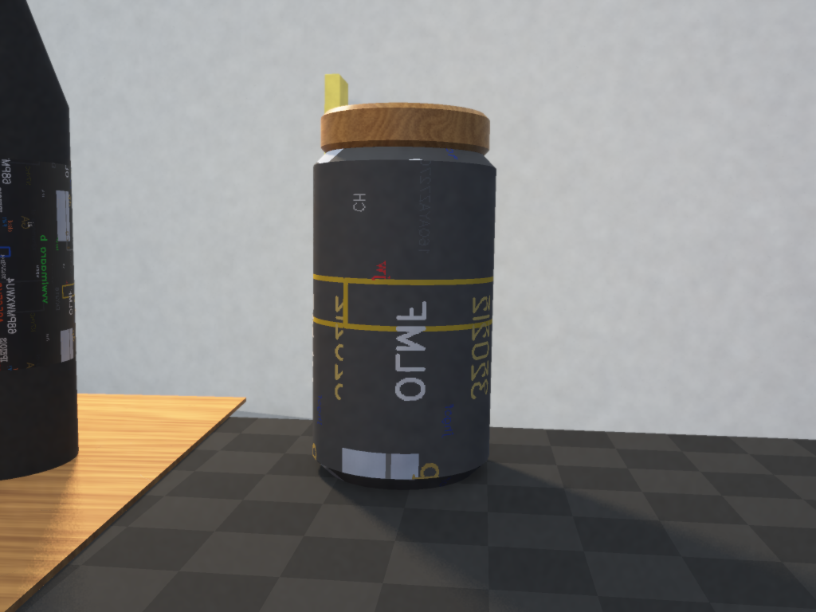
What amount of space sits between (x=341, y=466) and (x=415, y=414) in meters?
0.04

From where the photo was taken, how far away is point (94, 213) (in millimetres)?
4141

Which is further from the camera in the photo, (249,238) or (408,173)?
(249,238)

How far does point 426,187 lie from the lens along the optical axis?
0.26 meters

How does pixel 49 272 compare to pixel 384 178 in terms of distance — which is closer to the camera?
pixel 384 178

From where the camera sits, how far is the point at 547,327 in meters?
3.36

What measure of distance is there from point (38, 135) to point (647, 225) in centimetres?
313.0

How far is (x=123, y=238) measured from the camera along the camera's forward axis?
13.422 feet

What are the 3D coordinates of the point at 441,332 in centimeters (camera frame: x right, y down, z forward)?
(1.2, 0.9, 27.0)

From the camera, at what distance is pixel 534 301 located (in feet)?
11.06

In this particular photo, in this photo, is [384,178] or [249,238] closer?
[384,178]

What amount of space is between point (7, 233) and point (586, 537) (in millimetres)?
222

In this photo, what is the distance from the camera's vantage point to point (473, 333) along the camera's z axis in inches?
11.00

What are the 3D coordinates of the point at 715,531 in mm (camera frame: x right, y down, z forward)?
(99, 72, 245)

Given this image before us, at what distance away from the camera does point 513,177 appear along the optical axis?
3355 millimetres

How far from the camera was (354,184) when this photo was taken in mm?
267

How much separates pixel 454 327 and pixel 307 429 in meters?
0.12

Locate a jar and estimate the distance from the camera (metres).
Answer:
[402,294], 0.266 metres
